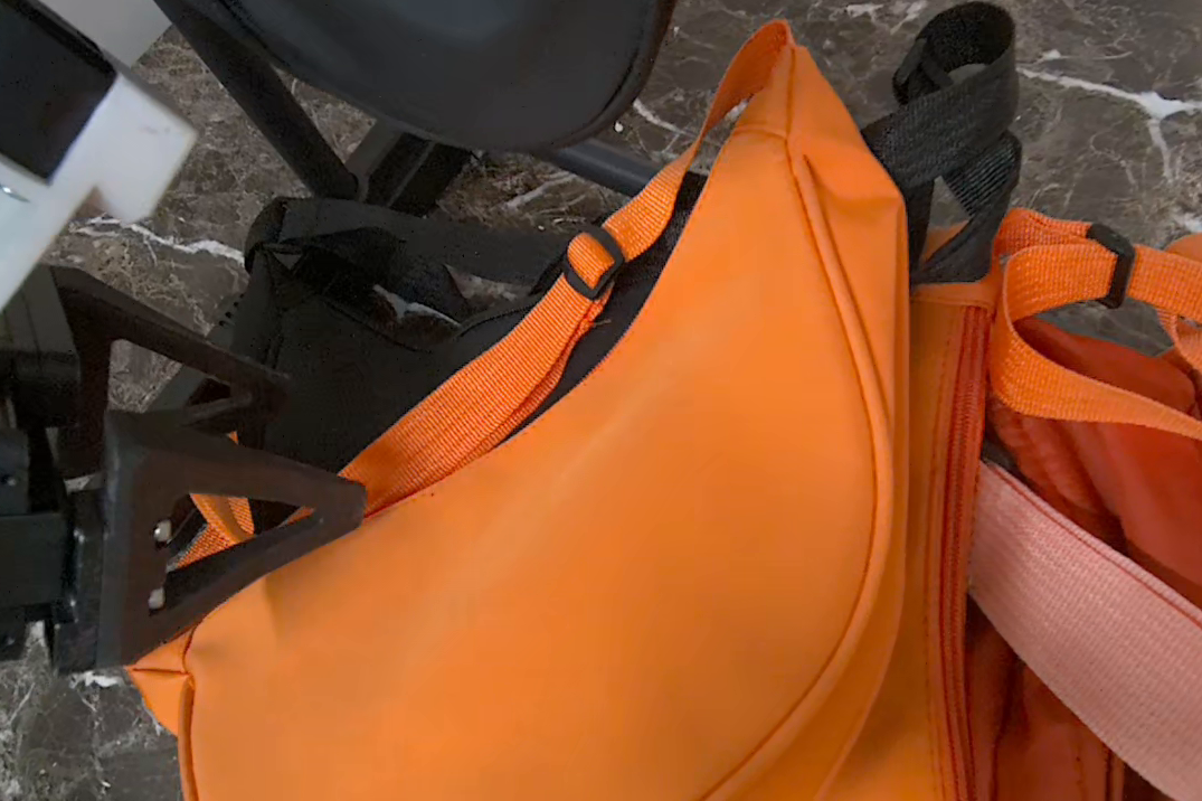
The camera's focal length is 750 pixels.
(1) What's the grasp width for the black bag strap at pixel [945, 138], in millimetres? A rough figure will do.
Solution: approx. 48 mm
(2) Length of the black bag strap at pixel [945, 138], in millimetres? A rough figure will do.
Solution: approx. 86 mm
